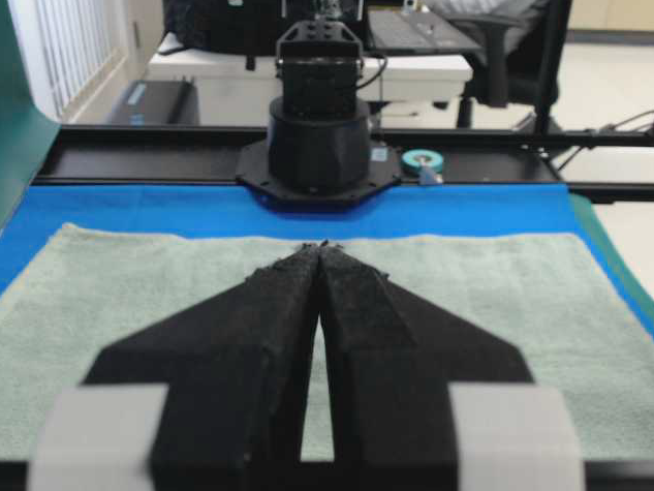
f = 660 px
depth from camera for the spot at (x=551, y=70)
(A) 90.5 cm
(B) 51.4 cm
(A)
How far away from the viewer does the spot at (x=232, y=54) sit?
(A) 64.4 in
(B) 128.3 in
(A)
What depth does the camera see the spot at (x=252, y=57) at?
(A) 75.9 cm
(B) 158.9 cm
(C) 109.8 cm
(B)
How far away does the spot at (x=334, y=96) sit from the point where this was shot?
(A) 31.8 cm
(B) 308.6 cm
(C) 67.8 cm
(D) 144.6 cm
(C)
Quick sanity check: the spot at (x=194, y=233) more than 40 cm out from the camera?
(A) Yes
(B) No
(A)
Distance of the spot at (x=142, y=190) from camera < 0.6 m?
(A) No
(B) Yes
(A)
